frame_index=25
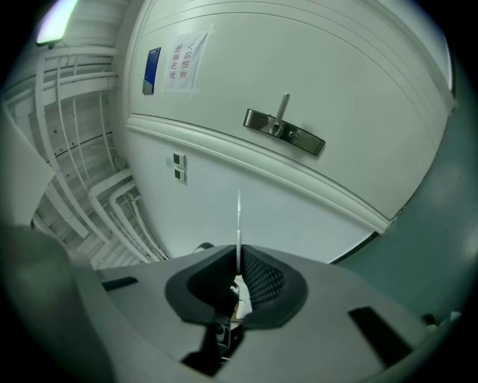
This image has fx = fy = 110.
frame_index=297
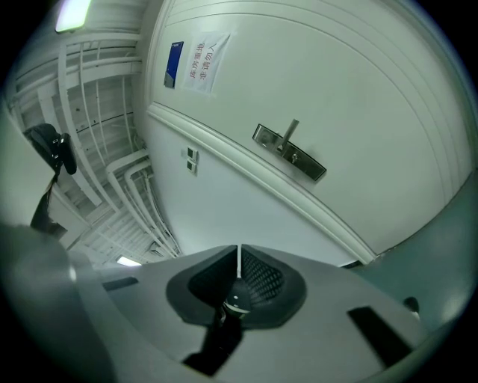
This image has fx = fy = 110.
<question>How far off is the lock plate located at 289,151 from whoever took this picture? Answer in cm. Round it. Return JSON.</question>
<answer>{"estimate_cm": 41}</answer>
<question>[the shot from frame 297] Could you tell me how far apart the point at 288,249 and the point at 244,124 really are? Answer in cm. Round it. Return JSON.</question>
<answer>{"estimate_cm": 85}</answer>
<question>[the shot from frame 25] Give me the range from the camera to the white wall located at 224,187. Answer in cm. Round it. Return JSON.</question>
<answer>{"estimate_cm": 62}</answer>
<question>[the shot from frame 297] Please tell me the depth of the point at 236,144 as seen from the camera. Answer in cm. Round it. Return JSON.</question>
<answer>{"estimate_cm": 51}</answer>
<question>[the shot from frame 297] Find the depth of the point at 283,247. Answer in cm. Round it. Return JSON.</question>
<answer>{"estimate_cm": 76}</answer>
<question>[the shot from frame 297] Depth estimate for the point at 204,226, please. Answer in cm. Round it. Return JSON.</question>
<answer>{"estimate_cm": 121}</answer>
